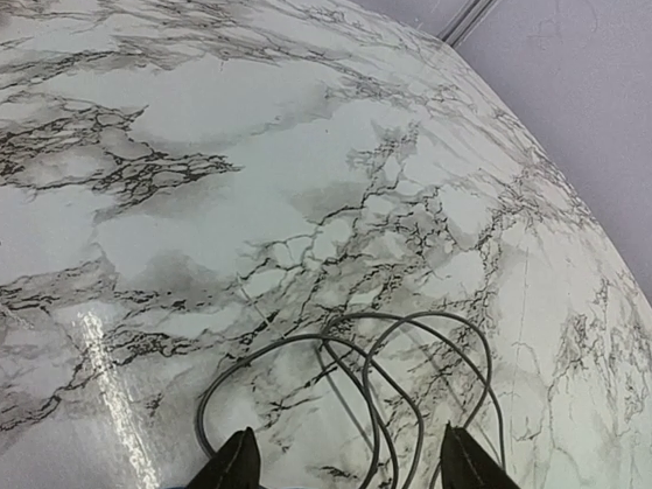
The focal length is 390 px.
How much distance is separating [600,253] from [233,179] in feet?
1.513

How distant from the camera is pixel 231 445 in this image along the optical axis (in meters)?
0.082

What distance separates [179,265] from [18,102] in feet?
0.369

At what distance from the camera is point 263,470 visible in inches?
4.27

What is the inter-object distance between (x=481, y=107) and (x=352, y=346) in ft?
1.439

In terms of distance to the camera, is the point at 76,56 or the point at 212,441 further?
the point at 76,56

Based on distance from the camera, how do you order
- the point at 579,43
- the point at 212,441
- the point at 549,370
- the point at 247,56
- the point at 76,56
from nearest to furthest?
the point at 212,441, the point at 76,56, the point at 549,370, the point at 247,56, the point at 579,43

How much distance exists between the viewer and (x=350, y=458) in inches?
4.92

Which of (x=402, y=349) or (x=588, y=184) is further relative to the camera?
(x=588, y=184)

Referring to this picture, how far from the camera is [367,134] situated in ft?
0.864

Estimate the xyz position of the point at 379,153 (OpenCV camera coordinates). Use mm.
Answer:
(35, -61, 256)

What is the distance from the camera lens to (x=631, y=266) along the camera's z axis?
1.668ft

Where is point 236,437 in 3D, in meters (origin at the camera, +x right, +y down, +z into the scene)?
(-0.022, 0.046, 0.086)

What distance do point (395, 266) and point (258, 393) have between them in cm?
10.0

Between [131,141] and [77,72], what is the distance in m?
0.059

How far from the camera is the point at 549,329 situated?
243 millimetres

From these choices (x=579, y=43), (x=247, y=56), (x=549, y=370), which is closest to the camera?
(x=549, y=370)

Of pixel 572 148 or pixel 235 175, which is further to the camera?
pixel 572 148

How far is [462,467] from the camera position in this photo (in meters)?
0.072

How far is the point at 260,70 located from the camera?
243 millimetres

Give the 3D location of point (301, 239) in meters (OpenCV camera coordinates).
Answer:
(-0.011, -0.002, 0.174)

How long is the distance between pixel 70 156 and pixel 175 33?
0.444 ft

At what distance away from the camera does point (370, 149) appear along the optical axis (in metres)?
0.252
